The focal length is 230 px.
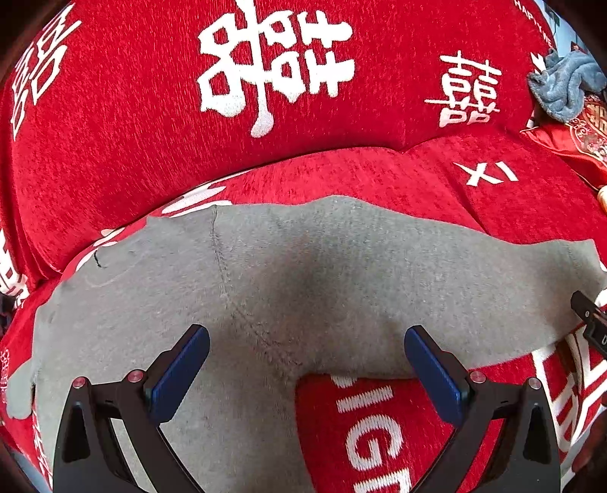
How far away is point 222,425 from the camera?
0.361 feet

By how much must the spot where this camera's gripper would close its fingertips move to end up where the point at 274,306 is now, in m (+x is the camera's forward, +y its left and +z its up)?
(0.025, 0.021, 0.003)

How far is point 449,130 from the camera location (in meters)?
0.31

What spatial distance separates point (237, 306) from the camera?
0.16 metres

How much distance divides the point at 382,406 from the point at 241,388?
85 millimetres

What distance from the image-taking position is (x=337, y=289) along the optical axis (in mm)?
155

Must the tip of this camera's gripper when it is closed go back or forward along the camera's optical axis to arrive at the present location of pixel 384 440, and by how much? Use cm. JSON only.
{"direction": "back", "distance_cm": 3.1}

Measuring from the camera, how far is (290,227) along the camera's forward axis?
7.84 inches

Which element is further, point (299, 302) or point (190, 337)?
point (299, 302)

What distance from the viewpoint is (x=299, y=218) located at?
0.20 meters

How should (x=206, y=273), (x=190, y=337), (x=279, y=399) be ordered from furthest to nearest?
(x=206, y=273)
(x=279, y=399)
(x=190, y=337)

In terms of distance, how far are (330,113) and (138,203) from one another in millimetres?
297

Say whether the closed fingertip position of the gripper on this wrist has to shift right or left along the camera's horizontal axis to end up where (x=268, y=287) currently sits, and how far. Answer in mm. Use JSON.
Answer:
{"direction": "left", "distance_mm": 26}

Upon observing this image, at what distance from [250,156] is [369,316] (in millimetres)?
249

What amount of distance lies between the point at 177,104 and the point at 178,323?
0.766 feet

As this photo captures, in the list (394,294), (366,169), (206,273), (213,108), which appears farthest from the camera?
(366,169)

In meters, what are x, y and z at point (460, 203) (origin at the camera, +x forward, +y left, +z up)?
(0.257, -0.206, 0.074)

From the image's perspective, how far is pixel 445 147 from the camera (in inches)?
12.03

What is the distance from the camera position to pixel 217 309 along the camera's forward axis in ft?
0.53

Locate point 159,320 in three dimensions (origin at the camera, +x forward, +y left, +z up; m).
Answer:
(0.165, 0.124, -0.052)

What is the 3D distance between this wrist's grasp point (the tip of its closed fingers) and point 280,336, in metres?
0.02

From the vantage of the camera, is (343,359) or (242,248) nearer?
(343,359)

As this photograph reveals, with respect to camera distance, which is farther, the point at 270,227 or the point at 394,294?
the point at 270,227

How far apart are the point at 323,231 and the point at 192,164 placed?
0.20m

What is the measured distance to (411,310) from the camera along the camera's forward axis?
5.57 inches

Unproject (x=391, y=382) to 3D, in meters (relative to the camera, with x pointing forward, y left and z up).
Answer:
(0.120, -0.051, -0.074)
